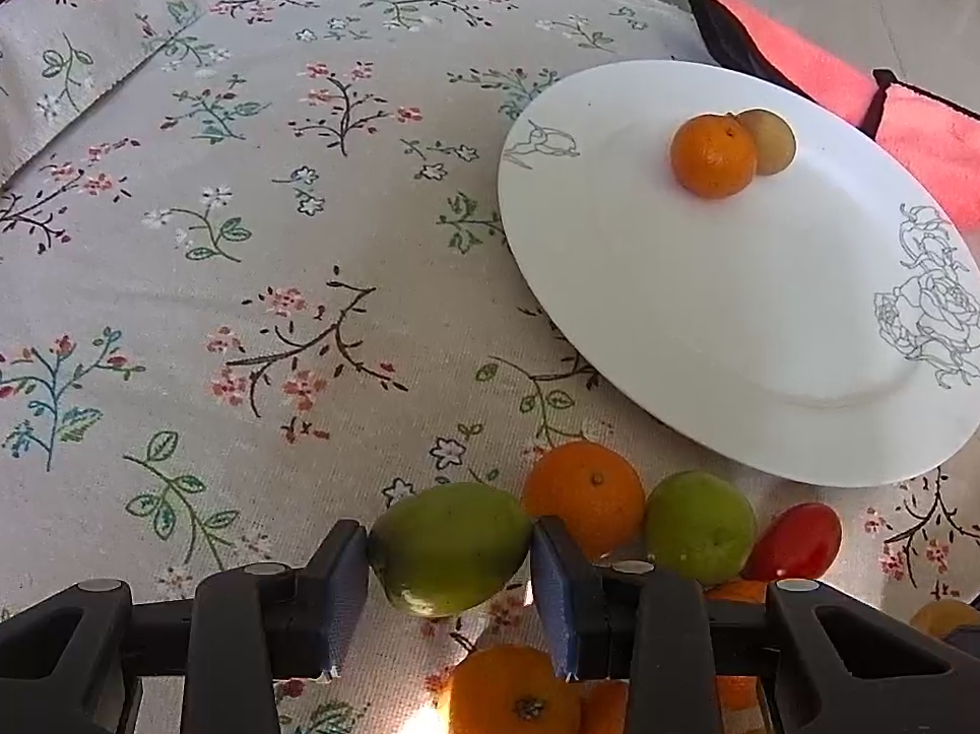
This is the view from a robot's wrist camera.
Of the two, the orange at (x=586, y=484) and the green mango at (x=445, y=548), which is closest to the camera? Use a full sentence.
=> Of the orange at (x=586, y=484) and the green mango at (x=445, y=548), nearest the camera position is the green mango.
Any idea how wide the green mango at (x=445, y=548) is in cm? Use a full sentence.
=> The estimated width of the green mango at (x=445, y=548) is 3 cm.
At what distance from the camera does the white plate appear in cm? Use a full sentence.
=> Seen from the camera, the white plate lies at a depth of 25 cm.
